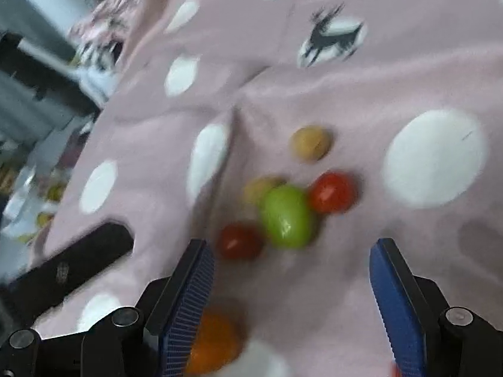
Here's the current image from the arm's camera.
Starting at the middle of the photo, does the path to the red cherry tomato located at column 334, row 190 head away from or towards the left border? away from
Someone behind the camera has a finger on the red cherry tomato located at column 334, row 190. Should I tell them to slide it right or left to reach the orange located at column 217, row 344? left
